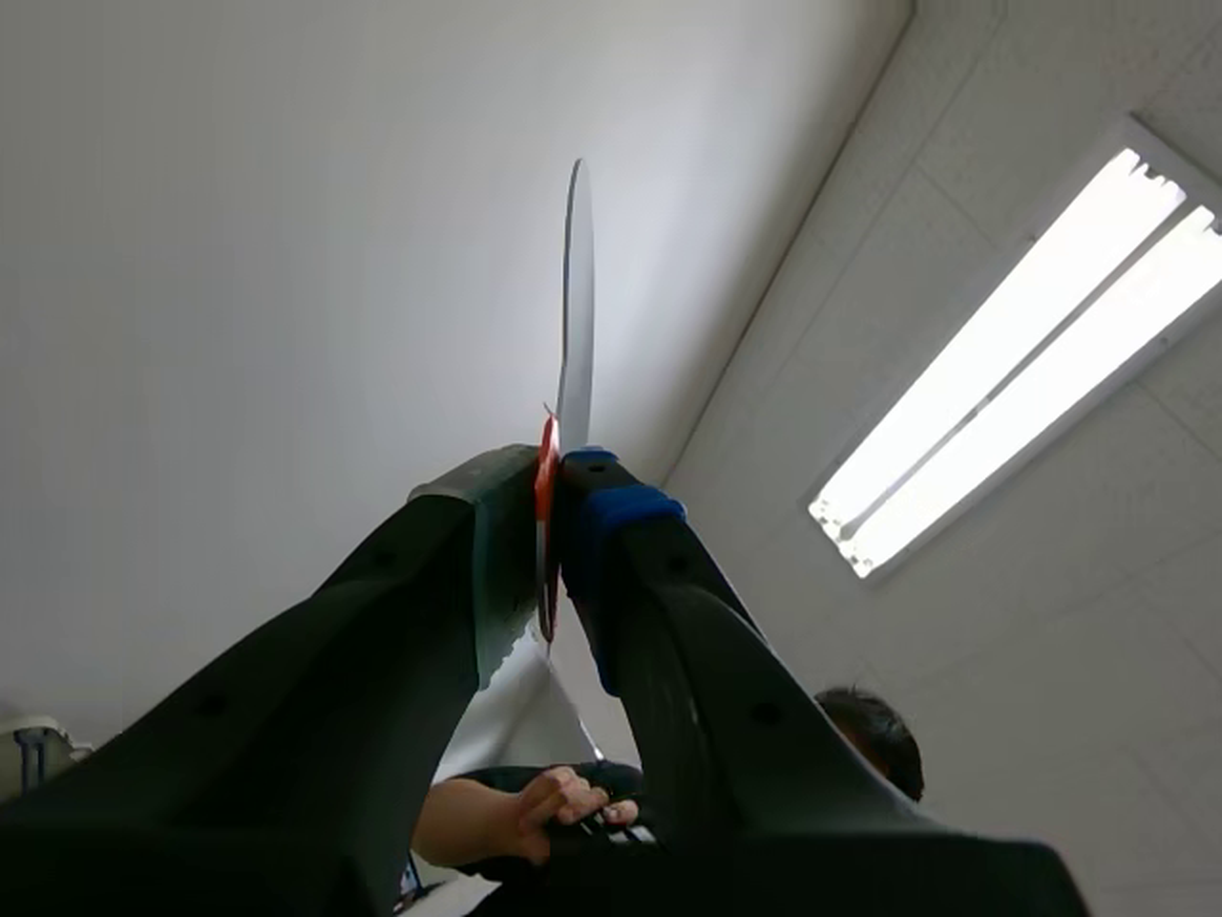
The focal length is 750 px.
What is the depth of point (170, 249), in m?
1.04
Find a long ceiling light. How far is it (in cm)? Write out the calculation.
Location: (1012, 365)
Edges: (971, 316), (1059, 415)
Apparent size = √((1059 - 971)² + (415 - 316)²) = 132 px
Real size ≈ 26.5 cm
Distance from the camera = focal length · real size / apparent size = 750 · 26.5 / 132 = 150.6 cm
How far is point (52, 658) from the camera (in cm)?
159.2
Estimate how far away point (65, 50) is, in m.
0.81
